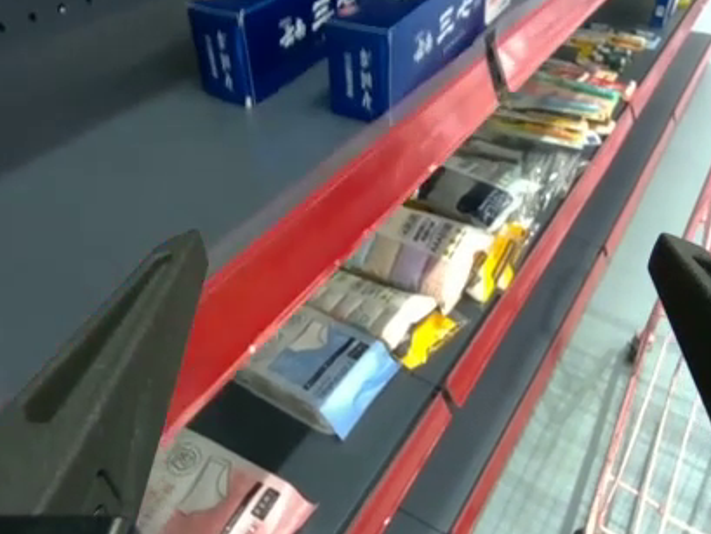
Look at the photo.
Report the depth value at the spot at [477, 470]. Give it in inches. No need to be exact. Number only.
41
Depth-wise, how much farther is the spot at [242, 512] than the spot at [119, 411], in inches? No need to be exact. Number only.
18
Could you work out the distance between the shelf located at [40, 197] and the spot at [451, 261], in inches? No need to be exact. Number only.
22
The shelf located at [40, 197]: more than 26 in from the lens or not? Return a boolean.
False
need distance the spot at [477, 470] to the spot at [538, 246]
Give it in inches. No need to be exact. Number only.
17
